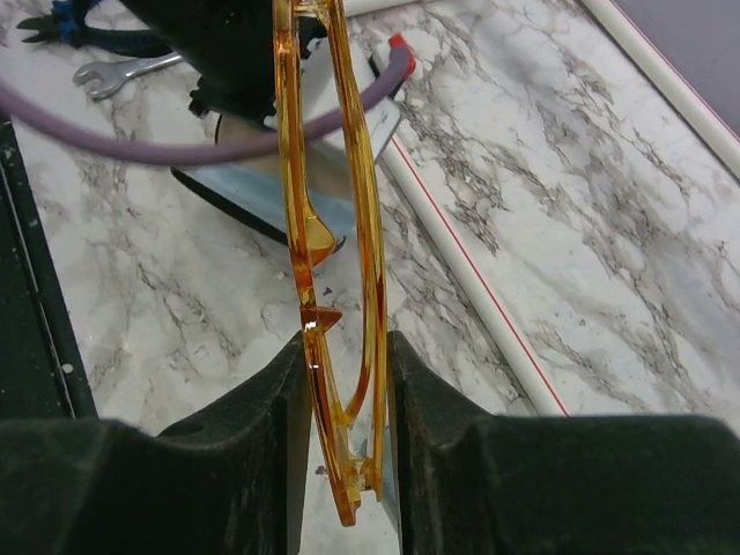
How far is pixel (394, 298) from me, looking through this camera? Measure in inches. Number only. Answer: 16.6
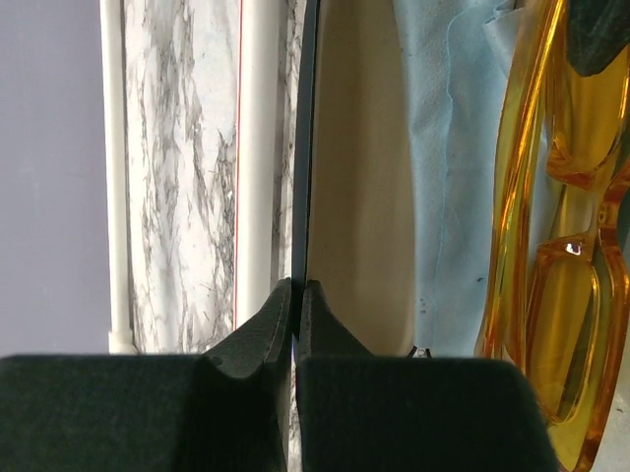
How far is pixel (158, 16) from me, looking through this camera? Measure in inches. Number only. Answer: 16.2
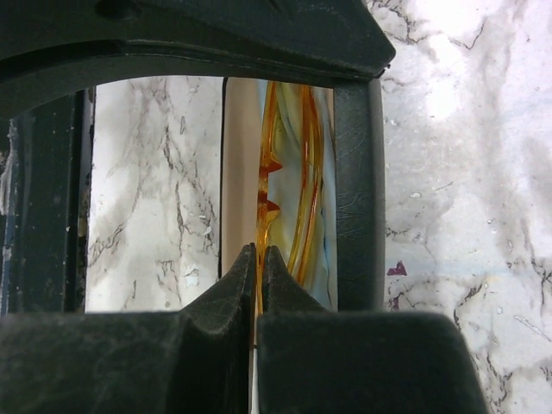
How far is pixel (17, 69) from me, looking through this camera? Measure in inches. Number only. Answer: 3.3
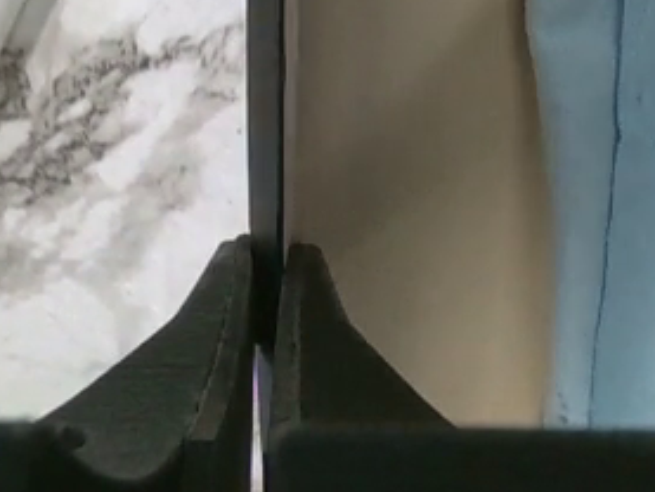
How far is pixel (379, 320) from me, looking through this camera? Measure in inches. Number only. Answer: 6.2
